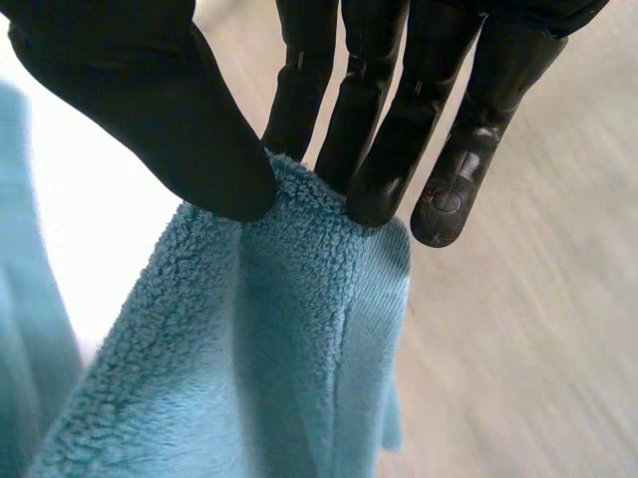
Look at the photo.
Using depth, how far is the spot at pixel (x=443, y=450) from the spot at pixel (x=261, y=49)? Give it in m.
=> About 0.734 m.
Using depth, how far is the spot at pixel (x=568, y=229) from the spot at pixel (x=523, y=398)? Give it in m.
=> About 0.220 m.
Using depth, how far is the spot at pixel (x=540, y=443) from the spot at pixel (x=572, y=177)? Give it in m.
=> About 0.333 m.
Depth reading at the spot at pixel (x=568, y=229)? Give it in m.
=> About 0.495 m.
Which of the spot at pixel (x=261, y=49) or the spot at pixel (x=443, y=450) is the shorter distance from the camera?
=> The spot at pixel (x=443, y=450).
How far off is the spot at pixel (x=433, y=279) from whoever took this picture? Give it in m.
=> About 0.548 m.
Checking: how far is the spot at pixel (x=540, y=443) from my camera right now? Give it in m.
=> About 0.464 m.
